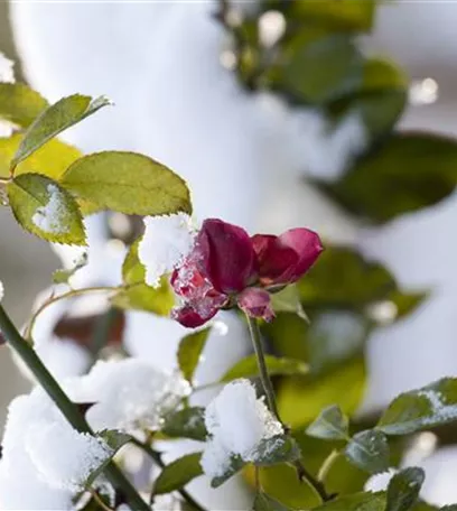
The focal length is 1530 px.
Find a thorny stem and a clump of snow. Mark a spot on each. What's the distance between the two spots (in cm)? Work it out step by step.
Thorny stem: at (273, 409), depth: about 45.0 cm
Clump of snow: at (128, 395), depth: about 50.9 cm
Gap across the image: about 4.7 cm
Depth gap = 50.9 - 45.0 = 5.9 cm
Total distance = sqrt(gap across the image^2 + depth gap^2) = sqrt(4.7^2 + 5.9^2) = 7.5 cm
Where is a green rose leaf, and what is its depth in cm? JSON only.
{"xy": [128, 184], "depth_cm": 43.5}
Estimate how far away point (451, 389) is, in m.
0.455
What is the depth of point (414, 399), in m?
0.461
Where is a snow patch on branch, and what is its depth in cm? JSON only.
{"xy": [235, 427], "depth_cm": 45.0}
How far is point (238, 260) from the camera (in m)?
0.419
